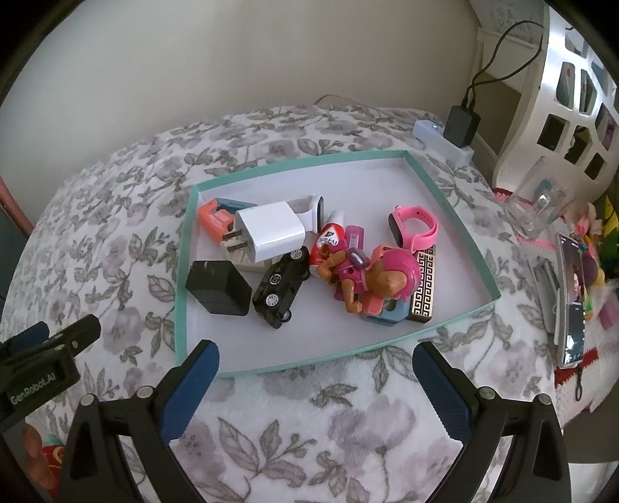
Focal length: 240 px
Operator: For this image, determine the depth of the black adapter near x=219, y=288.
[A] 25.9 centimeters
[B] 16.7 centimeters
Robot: [B] 16.7 centimeters
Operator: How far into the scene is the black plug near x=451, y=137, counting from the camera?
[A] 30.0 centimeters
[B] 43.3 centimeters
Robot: [A] 30.0 centimeters
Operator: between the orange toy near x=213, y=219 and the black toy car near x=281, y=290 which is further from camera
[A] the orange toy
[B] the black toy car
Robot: [A] the orange toy
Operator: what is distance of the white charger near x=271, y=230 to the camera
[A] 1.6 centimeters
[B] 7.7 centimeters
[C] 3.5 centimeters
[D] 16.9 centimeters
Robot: [D] 16.9 centimeters
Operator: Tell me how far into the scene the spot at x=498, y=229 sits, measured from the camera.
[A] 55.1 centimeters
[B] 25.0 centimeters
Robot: [B] 25.0 centimeters
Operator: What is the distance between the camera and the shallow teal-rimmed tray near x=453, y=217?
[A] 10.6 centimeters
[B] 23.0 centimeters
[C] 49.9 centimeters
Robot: [B] 23.0 centimeters
